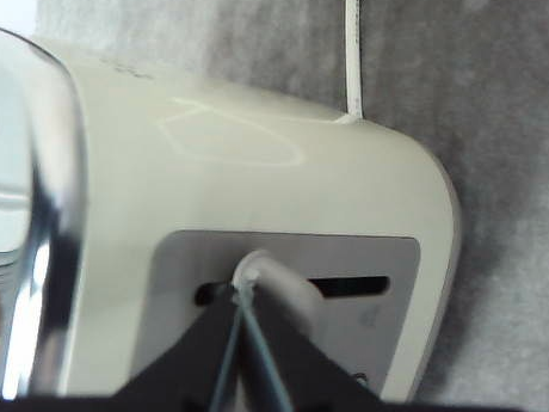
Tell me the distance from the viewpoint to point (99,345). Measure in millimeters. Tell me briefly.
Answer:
The z-distance from the camera to point (99,345) is 124 millimeters.
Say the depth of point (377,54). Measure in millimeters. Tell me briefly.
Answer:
From the viewpoint of this photo, point (377,54) is 263 millimeters away.
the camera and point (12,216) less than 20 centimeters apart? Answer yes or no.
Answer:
Yes
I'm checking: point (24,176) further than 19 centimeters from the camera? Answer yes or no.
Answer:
No
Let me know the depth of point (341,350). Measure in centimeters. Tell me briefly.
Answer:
Looking through the camera, point (341,350) is about 18.0 centimeters away.
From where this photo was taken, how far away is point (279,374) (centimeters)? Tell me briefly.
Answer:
Seen from the camera, point (279,374) lies at a depth of 8.9 centimeters.
